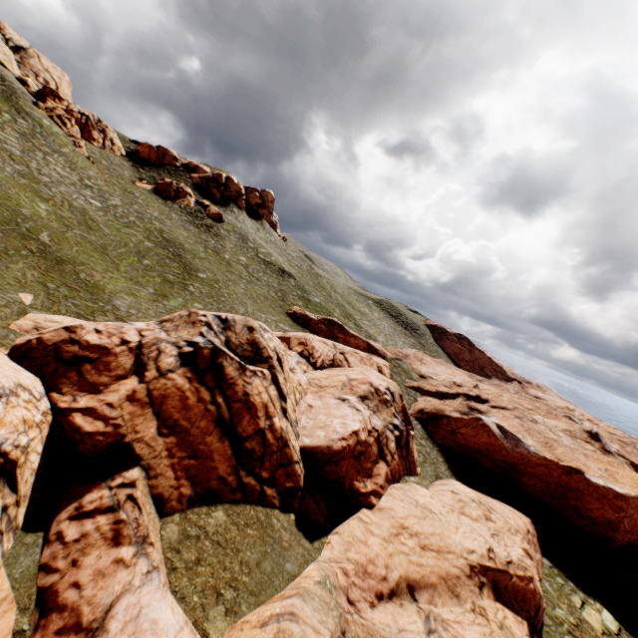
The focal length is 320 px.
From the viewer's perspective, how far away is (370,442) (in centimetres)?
2425

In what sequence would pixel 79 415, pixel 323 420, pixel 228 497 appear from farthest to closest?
pixel 323 420
pixel 228 497
pixel 79 415

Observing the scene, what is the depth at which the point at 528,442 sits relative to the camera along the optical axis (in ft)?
122

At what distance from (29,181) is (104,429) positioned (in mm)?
30427

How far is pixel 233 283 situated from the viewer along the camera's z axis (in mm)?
42750

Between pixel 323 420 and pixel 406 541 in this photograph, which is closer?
pixel 406 541

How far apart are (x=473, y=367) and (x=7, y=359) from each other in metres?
84.1

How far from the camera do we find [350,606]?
53.6 feet

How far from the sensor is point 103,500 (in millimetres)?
13500

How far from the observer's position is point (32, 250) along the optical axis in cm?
2447

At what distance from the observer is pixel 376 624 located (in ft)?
52.3

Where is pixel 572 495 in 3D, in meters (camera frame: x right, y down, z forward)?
(28.63, 19.97, 36.00)

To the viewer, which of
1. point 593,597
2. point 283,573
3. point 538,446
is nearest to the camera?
point 283,573

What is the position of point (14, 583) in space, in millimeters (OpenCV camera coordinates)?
(-10531, 9152, 11031)

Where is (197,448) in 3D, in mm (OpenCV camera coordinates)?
(-6520, 6949, 17172)

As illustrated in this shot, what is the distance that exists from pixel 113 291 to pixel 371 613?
93.7ft

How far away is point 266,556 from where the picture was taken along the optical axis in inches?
639

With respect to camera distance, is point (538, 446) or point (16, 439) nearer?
point (16, 439)

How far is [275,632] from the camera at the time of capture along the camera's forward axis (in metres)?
12.6

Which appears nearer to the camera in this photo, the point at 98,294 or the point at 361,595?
the point at 361,595

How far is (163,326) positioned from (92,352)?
15.3 feet

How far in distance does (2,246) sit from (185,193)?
122ft

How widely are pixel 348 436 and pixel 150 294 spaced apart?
2231 cm
